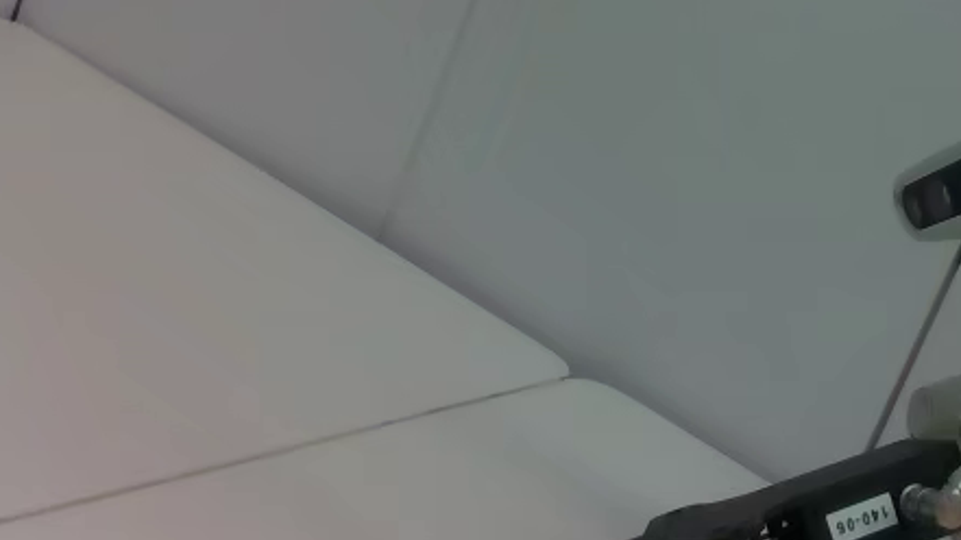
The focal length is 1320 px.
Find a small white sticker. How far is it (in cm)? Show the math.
Pixel: (864, 512)
Opposite edges: (831, 531), (894, 507)
Size in pixels = sqrt((894 - 831)^2 + (531 - 507)^2) = 67 px
Physical size: about 2.2 cm
Distance = focal length * physical size / size in pixels = 1320 * 2.2 / 67 = 43.3 cm
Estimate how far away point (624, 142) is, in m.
0.889
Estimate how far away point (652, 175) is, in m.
0.879
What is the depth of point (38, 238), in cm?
71.7
